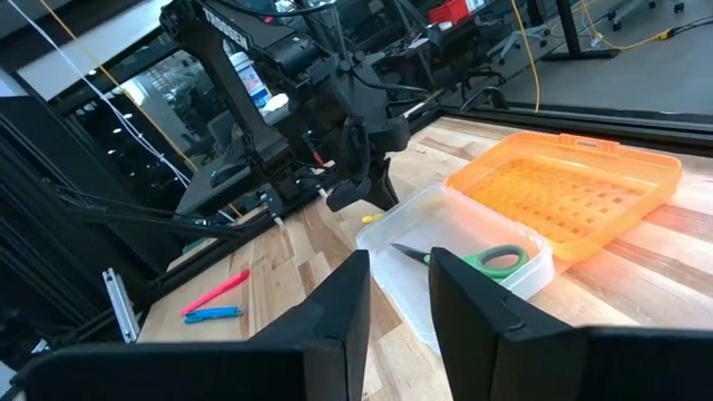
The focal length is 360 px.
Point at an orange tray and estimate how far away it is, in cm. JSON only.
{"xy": [575, 185], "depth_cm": 38.3}
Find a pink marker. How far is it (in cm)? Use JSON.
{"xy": [234, 282], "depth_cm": 60.5}
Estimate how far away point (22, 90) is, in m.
2.91
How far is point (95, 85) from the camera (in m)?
3.12
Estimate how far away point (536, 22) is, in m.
3.66
